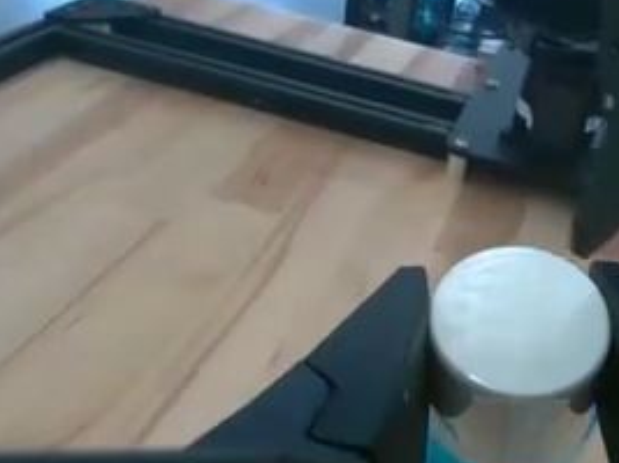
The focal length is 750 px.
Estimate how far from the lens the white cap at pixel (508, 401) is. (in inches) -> 3.4 in or so.
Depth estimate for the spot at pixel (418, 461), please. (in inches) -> It's roughly 3.4 in from the lens.
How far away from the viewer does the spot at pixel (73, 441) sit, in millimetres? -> The camera is 309 mm from the spot at pixel (73, 441).
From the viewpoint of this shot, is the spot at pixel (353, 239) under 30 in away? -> Yep
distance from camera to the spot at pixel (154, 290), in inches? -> The camera is 14.9 in from the spot at pixel (154, 290).
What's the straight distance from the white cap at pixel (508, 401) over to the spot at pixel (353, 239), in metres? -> About 0.336 m, straight-line.
